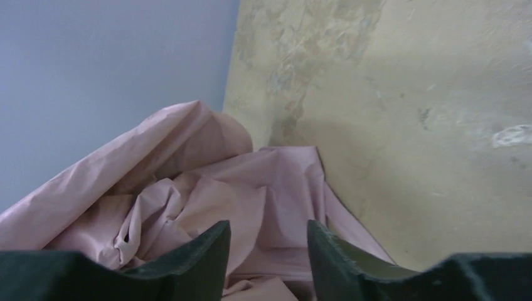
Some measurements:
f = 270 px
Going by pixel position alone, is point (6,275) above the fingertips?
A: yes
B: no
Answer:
B
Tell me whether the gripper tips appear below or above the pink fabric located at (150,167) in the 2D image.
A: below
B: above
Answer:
A
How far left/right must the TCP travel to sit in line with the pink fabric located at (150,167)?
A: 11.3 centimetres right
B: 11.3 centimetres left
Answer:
B
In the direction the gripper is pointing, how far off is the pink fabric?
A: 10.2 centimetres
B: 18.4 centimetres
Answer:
A
